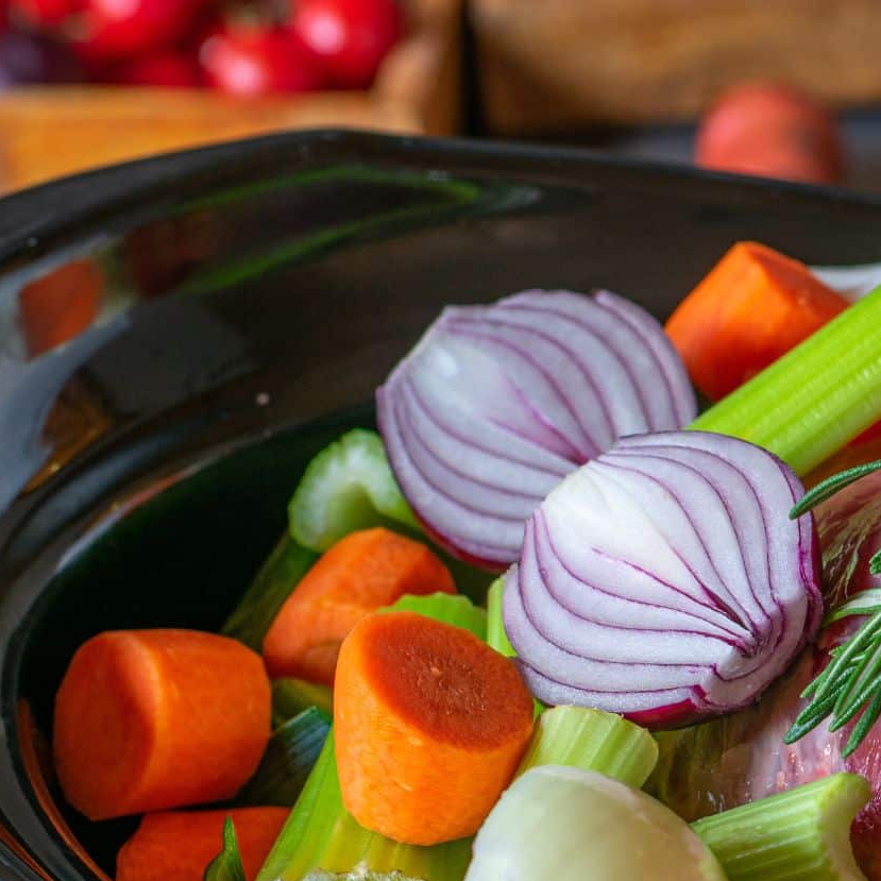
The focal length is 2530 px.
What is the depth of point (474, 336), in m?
0.603
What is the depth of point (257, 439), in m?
0.637
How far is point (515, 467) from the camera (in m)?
0.585
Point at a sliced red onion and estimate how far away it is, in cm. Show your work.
Pixel: (521, 408)
Endpoints: (401, 483), (661, 326)
Span in the image = √((661 - 401)² + (483 - 326)²) = 304 px
Real span ≈ 7.1 cm
Distance = focal length × real span / span in the image = 2530 × 7.1 / 304 = 59.1 cm
